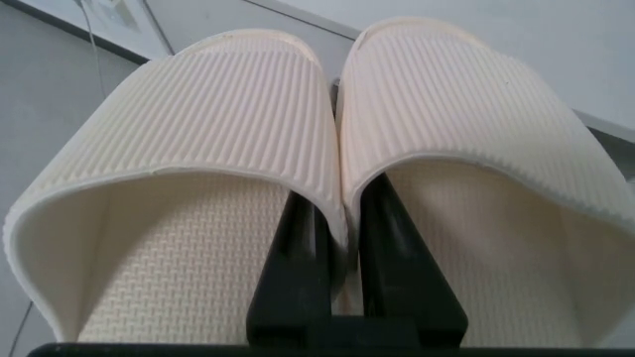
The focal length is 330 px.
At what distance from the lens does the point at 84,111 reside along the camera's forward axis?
4.058 ft

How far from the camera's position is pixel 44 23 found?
102.2 cm
